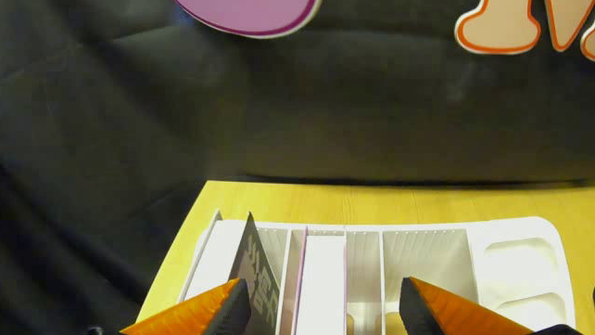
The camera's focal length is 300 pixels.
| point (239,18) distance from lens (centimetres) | 28.8 |
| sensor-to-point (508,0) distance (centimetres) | 19.7 |
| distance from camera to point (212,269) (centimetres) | 18.2 |
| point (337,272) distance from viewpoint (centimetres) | 16.6 |
